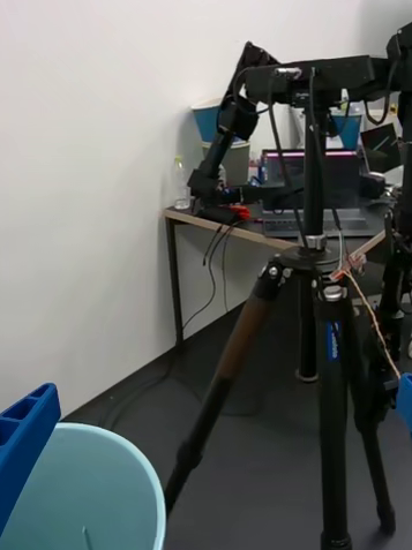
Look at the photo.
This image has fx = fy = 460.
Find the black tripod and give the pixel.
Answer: (321,353)
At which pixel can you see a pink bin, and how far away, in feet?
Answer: I don't see any pink bin in this image.
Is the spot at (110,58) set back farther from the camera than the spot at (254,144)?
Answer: No.
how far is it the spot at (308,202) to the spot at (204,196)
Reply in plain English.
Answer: Measured in 3D, the distance from the spot at (308,202) to the spot at (204,196) is 0.7 ft.
